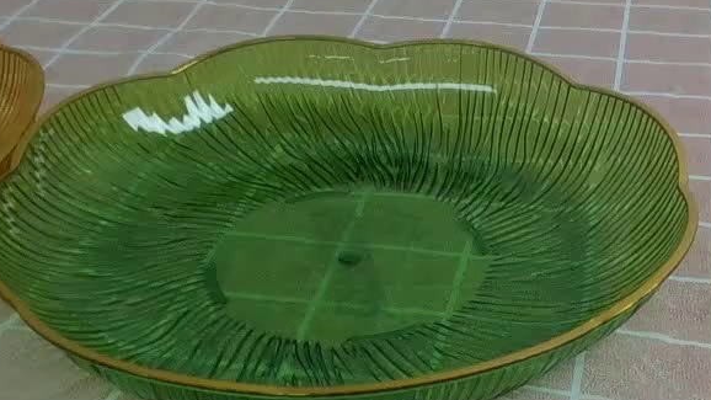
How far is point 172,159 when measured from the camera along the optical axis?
46.6 centimetres

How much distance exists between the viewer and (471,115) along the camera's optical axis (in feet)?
1.558

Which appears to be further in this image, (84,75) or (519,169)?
(84,75)

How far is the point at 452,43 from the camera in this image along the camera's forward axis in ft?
1.617

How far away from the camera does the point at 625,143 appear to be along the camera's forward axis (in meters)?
0.435

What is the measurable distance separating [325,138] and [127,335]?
144 mm

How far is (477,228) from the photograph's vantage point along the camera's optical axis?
433 mm

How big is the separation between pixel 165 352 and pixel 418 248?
0.107 m

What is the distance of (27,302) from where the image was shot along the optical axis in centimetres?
35.1

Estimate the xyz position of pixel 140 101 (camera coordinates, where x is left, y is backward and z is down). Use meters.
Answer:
(0.087, -0.468, -0.039)

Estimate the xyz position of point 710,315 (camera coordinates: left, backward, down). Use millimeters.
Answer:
(-126, -388, 41)

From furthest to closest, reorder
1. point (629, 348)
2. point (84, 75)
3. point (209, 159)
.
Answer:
point (84, 75) > point (209, 159) > point (629, 348)

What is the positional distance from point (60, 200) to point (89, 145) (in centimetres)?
3.3

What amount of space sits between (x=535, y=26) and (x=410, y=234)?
24.7 centimetres

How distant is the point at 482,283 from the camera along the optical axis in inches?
15.78

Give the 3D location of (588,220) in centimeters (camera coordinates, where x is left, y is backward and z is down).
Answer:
(-8.8, -41.9, 0.8)

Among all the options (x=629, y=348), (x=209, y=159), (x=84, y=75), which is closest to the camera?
(x=629, y=348)

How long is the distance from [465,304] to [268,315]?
69 mm

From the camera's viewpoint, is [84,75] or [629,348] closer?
[629,348]

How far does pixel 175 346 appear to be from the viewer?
1.227 feet

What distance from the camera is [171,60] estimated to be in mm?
607

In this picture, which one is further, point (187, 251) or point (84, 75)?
point (84, 75)

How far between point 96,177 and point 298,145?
8.7cm
